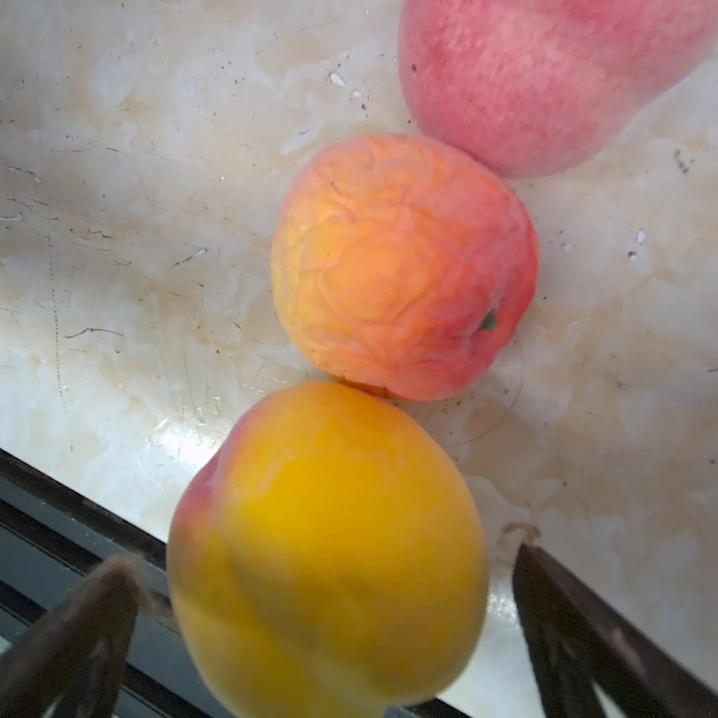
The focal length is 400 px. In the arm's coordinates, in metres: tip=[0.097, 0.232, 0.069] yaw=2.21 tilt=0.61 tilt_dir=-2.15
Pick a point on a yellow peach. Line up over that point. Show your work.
Yellow peach: pixel (323, 497)
Going straight down, the gripper lands at: (327, 576)
Offset right in the image ~ 0.002 m
Offset up in the image ~ 0.020 m
Image right, in the arm's axes = (cos(yaw), sin(yaw)) = (cos(2.21), sin(2.21)) = (-0.597, 0.803)
Image up, in the arm's axes = (-sin(yaw), cos(yaw)) = (-0.803, -0.597)
Move = offset right * image right + offset up * image up = 0.002 * (-0.597, 0.803) + 0.020 * (-0.803, -0.597) = (-0.017, -0.010) m
New position = tip + move = (0.097, 0.232) + (-0.017, -0.010) = (0.080, 0.222) m
Distance to move = sqrt((-0.017)**2 + (-0.010)**2) = 0.01972 m
Lined up already (within 0.02 m)? 0.01972 < 0.02, so yes
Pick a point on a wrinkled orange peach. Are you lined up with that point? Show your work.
Wrinkled orange peach: pixel (404, 267)
Going straight down, the gripper lands at: (327, 576)
Offset right in the image ~ 0.019 m
Offset up in the image ~ 0.067 m
Image right, in the arm's axes = (cos(yaw), sin(yaw)) = (cos(2.21), sin(2.21)) = (-0.597, 0.803)
Image up, in the arm's axes = (-sin(yaw), cos(yaw)) = (-0.803, -0.597)
Move = offset right * image right + offset up * image up = 0.019 * (-0.597, 0.803) + 0.067 * (-0.803, -0.597) = (-0.065, -0.025) m
New position = tip + move = (0.097, 0.232) + (-0.065, -0.025) = (0.032, 0.207) m
Distance to move = sqrt((-0.065)**2 + (-0.025)**2) = 0.070 m
Lined up (within 0.02 m)? 0.070 >= 0.02, so no
